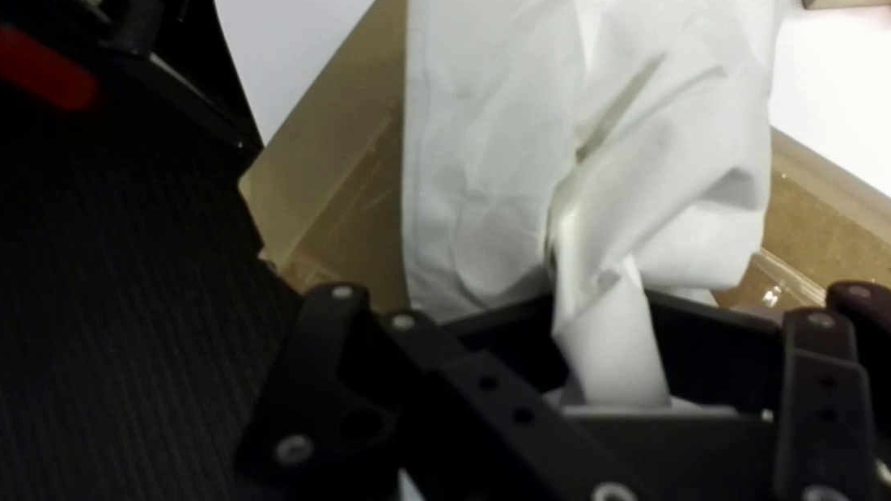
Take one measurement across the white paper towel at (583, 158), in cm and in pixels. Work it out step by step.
True size ≈ 8.2 cm
Edges: (403, 153), (771, 164)
Apparent size = √((771 − 403)² + (164 − 153)²) = 368 px
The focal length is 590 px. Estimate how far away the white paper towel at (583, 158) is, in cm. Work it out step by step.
Distance = focal length × true size ÷ apparent size = 590 × 8.2 ÷ 368 = 13.1 cm
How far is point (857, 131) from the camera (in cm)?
24.2
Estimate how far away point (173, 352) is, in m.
1.054
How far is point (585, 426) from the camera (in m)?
0.091
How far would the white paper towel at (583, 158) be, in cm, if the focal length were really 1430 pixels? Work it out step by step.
Distance = focal length × true size ÷ apparent size = 1430 × 8.2 ÷ 368 = 31.9 cm
